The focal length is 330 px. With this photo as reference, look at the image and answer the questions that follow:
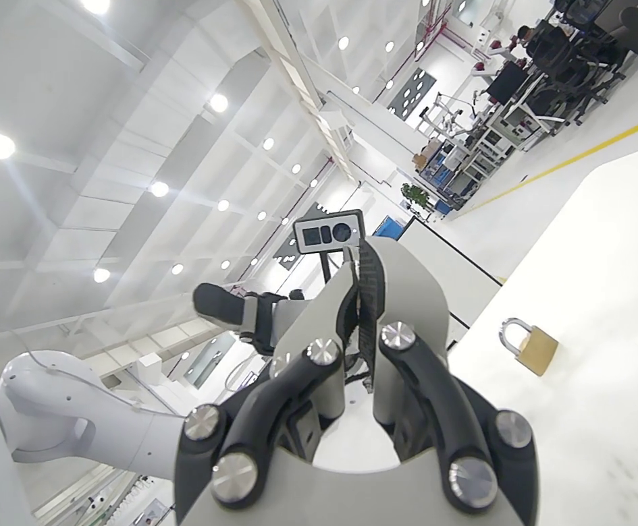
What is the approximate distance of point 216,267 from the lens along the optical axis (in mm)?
6400

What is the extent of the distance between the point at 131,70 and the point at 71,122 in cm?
73.8

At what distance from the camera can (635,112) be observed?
7.048 ft

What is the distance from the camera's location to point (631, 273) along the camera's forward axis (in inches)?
11.58

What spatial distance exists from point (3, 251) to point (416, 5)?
741.3cm

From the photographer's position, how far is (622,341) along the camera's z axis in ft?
0.83

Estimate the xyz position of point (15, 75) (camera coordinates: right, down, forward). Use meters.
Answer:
(-2.359, -1.456, 2.366)

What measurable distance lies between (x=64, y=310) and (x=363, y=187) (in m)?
5.47

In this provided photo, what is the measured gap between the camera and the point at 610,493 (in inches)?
7.16

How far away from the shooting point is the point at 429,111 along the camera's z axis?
6.33 meters

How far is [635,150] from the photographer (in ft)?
5.97

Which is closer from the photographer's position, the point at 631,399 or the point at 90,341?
the point at 631,399

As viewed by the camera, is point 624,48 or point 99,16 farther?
point 624,48

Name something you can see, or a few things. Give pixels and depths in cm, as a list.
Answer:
- brass padlock (528, 348): 33.2 cm

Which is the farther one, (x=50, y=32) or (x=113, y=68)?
(x=113, y=68)

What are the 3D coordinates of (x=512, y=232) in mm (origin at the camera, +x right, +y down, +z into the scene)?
(1930, -311, 3052)

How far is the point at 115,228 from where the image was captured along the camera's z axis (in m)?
3.99

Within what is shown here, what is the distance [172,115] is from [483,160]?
5287 mm
